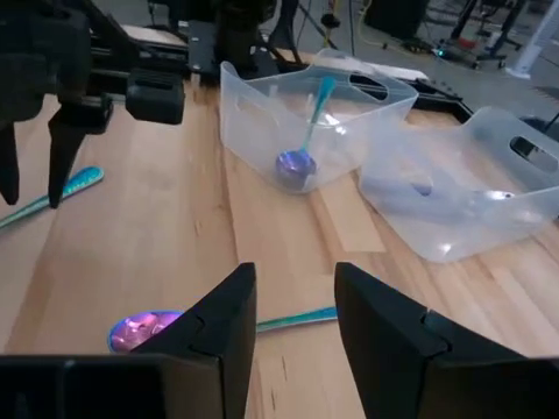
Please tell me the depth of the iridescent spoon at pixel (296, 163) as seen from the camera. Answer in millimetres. Approximately 353 millimetres.
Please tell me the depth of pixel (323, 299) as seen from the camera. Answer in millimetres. Approximately 287 millimetres.
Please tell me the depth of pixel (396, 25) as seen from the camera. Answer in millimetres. Approximately 4075 millimetres.
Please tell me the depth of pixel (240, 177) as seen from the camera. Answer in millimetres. Approximately 378 millimetres.
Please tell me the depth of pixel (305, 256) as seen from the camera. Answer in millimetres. Approximately 317 millimetres.
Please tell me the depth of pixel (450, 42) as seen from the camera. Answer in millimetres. Approximately 4198 millimetres.
